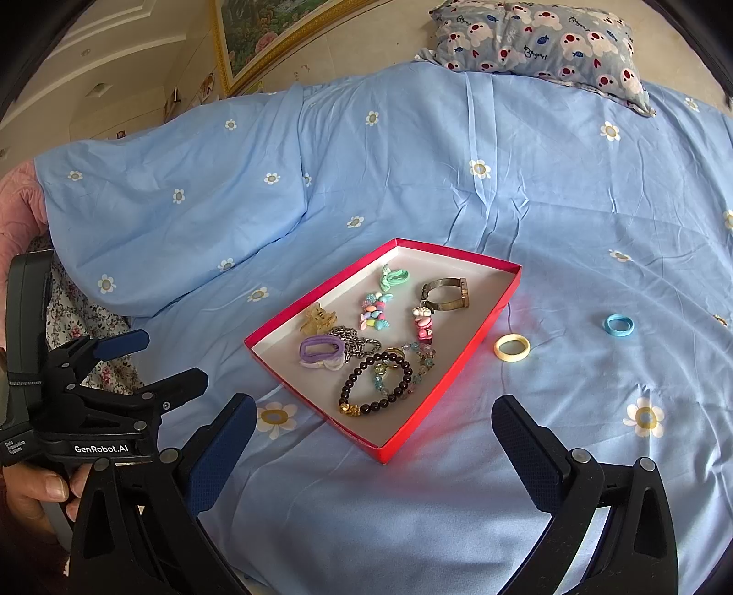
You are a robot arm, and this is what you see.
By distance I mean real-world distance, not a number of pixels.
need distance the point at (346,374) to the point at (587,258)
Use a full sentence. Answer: The estimated distance from the point at (587,258) to the point at (346,374) is 38.4 cm.
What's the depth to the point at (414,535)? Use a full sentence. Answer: The z-distance from the camera to the point at (414,535) is 12.7 cm.
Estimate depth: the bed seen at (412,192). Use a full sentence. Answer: Relative to the camera, the bed seen at (412,192) sits at a depth of 58.9 cm.
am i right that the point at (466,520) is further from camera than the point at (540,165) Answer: Nope
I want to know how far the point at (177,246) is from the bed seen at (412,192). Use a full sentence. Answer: Measured in 3D, the distance from the point at (177,246) to the bed seen at (412,192) is 59.7 cm.
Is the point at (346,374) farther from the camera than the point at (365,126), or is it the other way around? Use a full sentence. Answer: Between the point at (365,126) and the point at (346,374), the one that lies farther from the camera is the point at (365,126).
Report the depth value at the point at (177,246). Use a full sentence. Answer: The point at (177,246) is at a depth of 58.0 cm.
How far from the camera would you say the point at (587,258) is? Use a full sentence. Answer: Relative to the camera, the point at (587,258) sits at a depth of 33.0 cm.
